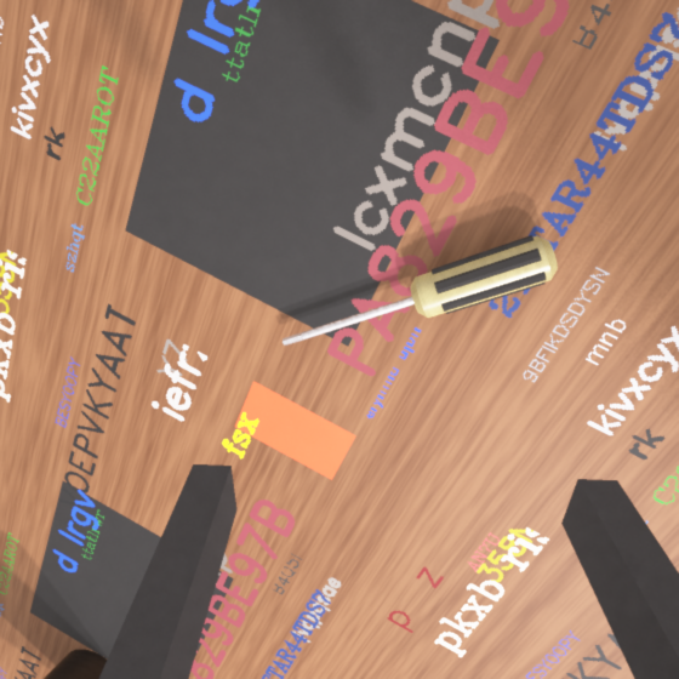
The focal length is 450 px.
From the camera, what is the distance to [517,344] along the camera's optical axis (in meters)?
0.190

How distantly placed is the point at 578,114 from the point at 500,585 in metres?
0.213

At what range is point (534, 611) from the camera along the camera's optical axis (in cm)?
22.7

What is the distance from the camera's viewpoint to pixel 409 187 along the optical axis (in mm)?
182

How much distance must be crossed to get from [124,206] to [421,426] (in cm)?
17.3

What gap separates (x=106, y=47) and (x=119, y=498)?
234mm

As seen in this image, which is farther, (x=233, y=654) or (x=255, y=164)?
(x=233, y=654)

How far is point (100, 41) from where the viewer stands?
19.3 cm

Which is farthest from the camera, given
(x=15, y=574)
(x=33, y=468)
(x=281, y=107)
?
(x=15, y=574)

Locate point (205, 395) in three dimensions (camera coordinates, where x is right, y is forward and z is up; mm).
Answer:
(-69, 235, -29)

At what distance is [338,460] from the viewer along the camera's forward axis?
8.95 inches

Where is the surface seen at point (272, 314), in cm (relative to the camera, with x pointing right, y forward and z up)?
(-3.1, 21.2, 1.2)

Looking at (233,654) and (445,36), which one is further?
(233,654)

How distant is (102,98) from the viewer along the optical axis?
0.200m

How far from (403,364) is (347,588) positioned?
0.448ft

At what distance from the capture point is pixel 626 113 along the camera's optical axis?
0.520 ft

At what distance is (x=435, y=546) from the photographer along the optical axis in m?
0.229

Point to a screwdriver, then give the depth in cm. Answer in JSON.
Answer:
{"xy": [466, 283], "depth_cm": 17.0}
